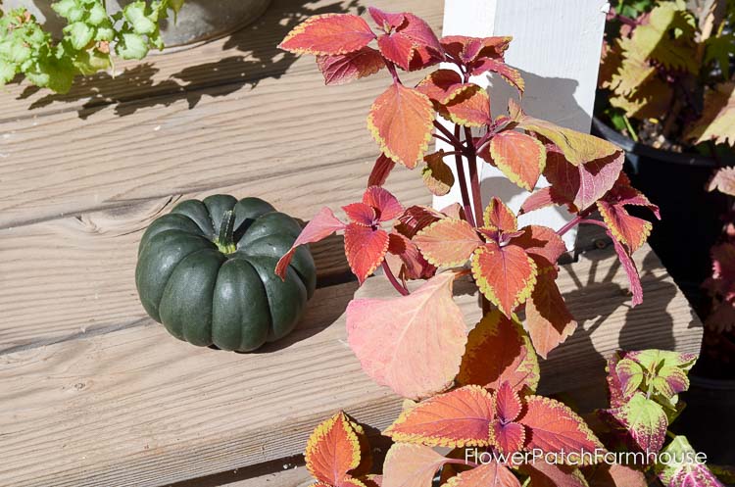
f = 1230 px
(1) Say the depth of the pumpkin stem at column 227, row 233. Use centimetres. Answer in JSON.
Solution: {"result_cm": 110.1}
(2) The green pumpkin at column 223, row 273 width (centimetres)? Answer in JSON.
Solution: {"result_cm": 15.7}
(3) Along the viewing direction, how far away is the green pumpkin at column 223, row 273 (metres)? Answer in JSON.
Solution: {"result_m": 1.076}
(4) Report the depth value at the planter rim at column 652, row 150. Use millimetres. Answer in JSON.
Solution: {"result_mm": 1379}
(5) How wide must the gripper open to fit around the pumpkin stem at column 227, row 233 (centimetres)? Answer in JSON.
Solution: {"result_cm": 1.2}
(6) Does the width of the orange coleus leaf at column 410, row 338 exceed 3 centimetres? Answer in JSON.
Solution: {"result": true}
